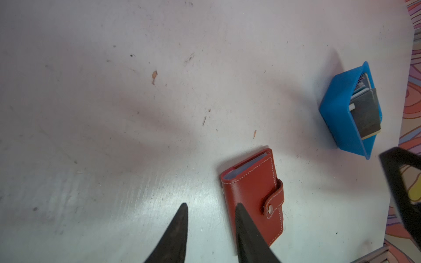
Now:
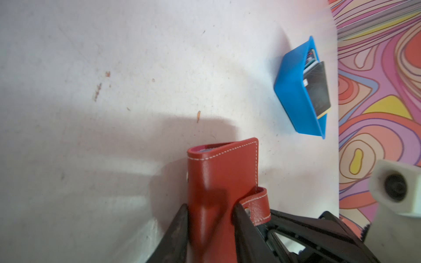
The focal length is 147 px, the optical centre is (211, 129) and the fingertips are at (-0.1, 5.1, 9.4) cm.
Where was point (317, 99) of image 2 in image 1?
[364, 121]
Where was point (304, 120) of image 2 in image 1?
[348, 139]
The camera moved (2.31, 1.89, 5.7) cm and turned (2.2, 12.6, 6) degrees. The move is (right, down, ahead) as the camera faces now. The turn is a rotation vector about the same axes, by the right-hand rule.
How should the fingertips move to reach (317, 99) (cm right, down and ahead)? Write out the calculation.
Same point in image 1: (364, 121)
Lens distortion: small, but non-square pixels can throw off triangulation
Depth ≈ 22.7 cm
Right of the camera ≈ 16.3 cm
Down from the camera ≈ -4.3 cm
Offset = (right, down, depth) - fingertips = (16.3, -4.3, 22.7) - (-0.1, 5.1, 9.4) = (16.4, -9.4, 13.3) cm
Is that point where the fingertips would close? no
